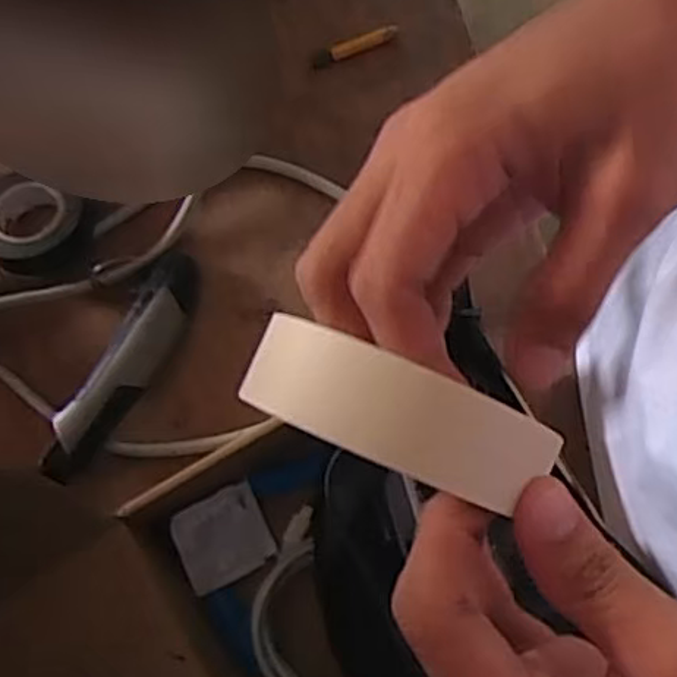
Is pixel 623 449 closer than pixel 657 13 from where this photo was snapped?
No

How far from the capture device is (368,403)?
199 mm

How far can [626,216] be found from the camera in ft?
0.739

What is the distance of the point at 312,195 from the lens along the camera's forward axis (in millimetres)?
530

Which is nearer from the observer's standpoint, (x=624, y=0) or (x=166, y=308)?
(x=624, y=0)

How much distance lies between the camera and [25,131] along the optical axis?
0.610 m

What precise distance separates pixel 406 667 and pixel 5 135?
44.7 centimetres

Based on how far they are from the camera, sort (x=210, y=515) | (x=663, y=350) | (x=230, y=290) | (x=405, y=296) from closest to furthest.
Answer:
(x=405, y=296), (x=663, y=350), (x=210, y=515), (x=230, y=290)

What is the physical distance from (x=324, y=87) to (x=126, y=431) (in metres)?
0.244

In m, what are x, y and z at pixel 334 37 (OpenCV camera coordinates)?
(-0.001, -0.192, 0.563)

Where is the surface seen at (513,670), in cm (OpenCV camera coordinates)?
(4.2, 7.9, 19.4)

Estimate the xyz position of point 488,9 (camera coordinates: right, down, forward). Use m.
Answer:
(0.265, -0.573, 1.518)

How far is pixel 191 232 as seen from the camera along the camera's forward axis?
53.5cm

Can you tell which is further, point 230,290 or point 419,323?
point 230,290

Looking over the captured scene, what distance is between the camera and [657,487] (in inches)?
14.14

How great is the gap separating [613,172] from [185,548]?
0.321 metres

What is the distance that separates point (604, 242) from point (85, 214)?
1.271ft

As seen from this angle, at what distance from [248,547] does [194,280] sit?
0.161 m

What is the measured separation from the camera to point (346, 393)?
0.202 metres

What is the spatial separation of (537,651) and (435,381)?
9.8cm

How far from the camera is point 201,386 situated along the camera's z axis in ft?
1.656

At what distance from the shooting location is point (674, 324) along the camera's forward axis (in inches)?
14.22

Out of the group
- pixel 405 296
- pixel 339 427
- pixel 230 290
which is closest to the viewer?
pixel 339 427
